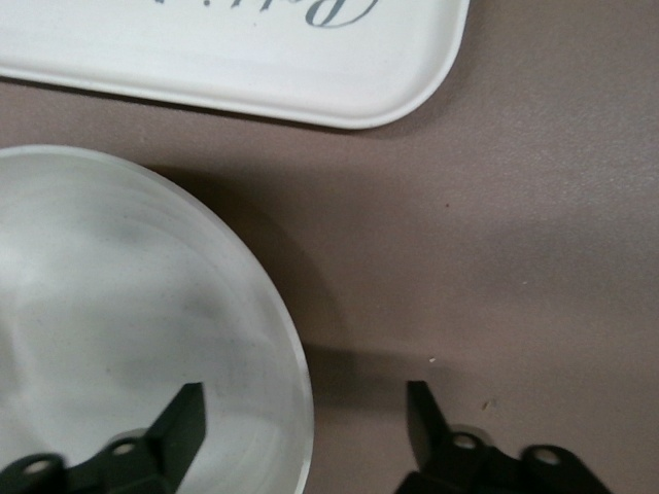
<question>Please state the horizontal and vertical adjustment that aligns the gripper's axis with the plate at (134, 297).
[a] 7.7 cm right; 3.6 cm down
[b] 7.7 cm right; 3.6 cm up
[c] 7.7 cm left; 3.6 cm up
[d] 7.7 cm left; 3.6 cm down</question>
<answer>c</answer>
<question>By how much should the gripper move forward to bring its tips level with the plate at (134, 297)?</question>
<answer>1.7 cm</answer>
